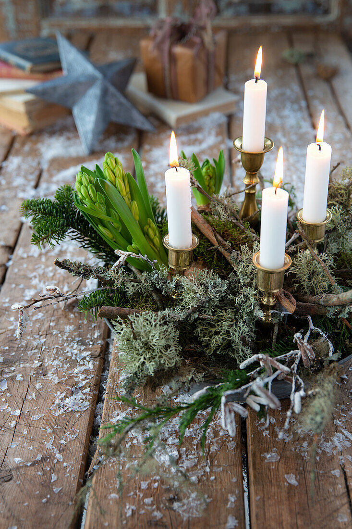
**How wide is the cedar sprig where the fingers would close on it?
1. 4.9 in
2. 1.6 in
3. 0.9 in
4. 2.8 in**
4. 2.8 in

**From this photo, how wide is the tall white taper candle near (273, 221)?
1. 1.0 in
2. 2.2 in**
1. 1.0 in

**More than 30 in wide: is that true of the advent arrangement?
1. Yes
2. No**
2. No

